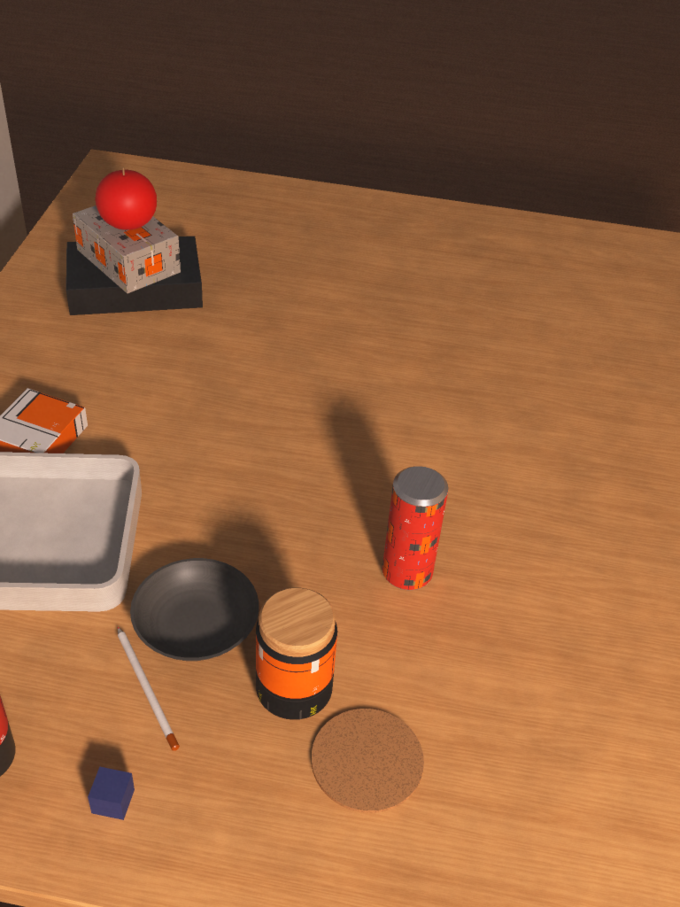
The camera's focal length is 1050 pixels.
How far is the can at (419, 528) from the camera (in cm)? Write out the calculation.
Real span ≈ 5.2 cm
Opposite edges: (388, 523), (440, 532)
Apparent span = sqrt((440 - 388)^2 + (532 - 523)^2) = 53 px
Distance from the camera = focal length * real span / apparent span = 1050 * 5.2 / 53 = 103.0 cm
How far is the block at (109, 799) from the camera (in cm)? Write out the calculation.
Real span ≈ 3.9 cm
Opposite edges: (106, 816), (116, 769)
Apparent span = sqrt((116 - 106)^2 + (816 - 769)^2) = 48 px
Distance from the camera = focal length * real span / apparent span = 1050 * 3.9 / 48 = 85.3 cm
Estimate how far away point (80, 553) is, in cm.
108.2
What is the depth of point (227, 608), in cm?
104.0
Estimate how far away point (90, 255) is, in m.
1.38
